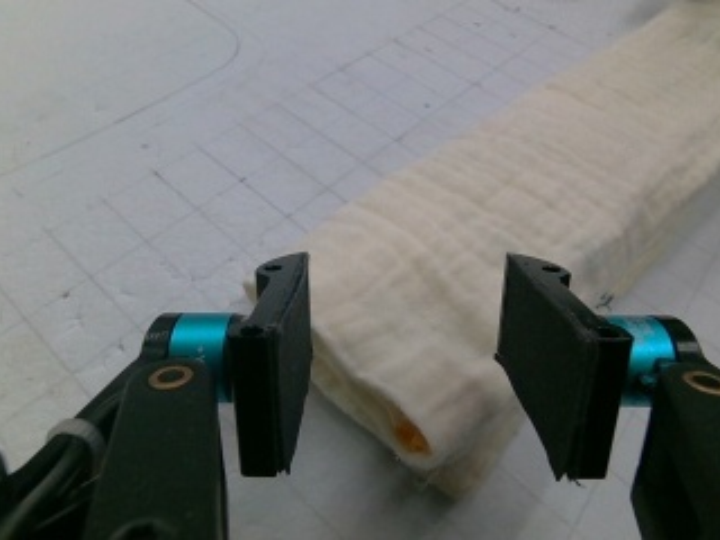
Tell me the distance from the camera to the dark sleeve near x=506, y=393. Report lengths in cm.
no dark sleeve in this image
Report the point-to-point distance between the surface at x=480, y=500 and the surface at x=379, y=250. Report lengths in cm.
6.8
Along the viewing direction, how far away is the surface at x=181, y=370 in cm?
6.9
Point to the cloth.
x=514, y=214
